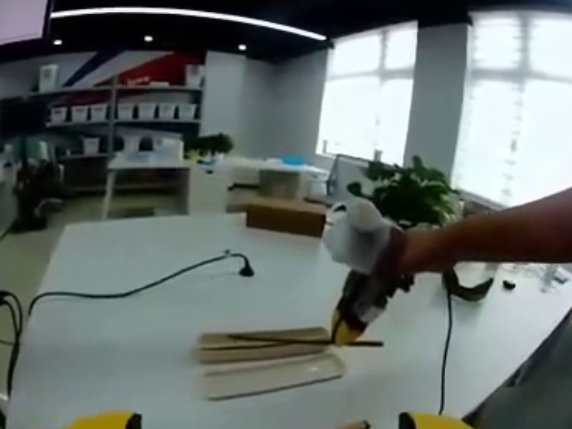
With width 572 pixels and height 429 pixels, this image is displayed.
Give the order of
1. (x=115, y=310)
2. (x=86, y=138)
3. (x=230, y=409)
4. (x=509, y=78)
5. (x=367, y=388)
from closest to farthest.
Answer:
(x=230, y=409)
(x=367, y=388)
(x=115, y=310)
(x=509, y=78)
(x=86, y=138)

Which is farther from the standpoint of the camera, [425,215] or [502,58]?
[502,58]

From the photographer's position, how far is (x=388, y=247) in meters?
0.347

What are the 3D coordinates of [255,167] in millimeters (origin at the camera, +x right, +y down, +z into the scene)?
(-355, -551, 3765)

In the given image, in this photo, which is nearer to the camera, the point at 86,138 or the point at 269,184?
the point at 269,184

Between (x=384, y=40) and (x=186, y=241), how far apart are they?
389.0 cm

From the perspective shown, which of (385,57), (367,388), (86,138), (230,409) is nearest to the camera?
(230,409)

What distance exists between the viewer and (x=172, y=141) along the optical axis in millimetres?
3593

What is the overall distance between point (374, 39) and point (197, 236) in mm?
3985

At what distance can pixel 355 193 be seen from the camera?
1.231 meters

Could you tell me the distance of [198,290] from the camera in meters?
0.720

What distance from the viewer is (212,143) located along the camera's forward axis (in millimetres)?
3693

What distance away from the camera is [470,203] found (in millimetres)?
2043

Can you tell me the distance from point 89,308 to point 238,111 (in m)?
5.743

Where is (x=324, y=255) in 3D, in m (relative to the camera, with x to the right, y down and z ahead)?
(0.124, 0.130, 1.041)

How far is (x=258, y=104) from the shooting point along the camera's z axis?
19.797ft

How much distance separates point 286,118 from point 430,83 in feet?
10.743

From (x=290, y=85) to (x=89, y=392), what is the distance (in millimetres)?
6018

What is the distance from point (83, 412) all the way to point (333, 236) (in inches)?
16.31

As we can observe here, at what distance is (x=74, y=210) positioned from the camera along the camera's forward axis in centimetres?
401.6

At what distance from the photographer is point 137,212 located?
3839mm

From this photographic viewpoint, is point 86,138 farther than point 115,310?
Yes

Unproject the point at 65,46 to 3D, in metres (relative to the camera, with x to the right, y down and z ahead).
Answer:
(-3.947, -3.307, 4.366)
